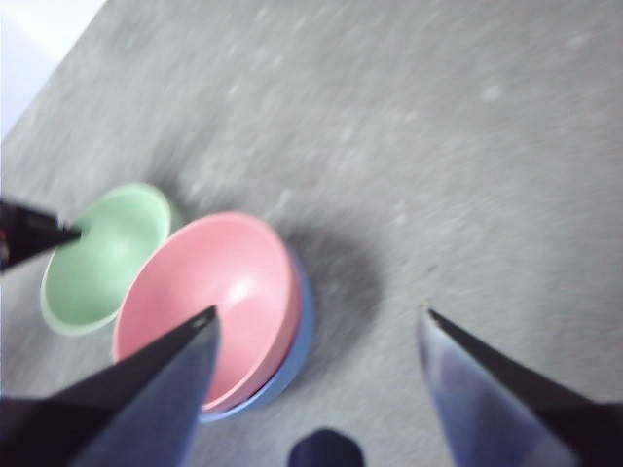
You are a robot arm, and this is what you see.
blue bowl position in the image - (293,355)
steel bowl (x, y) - Steel bowl not found.
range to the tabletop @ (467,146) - 0.394 meters.
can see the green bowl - Yep.
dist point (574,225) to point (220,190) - 0.346 meters.
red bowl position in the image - (219,293)
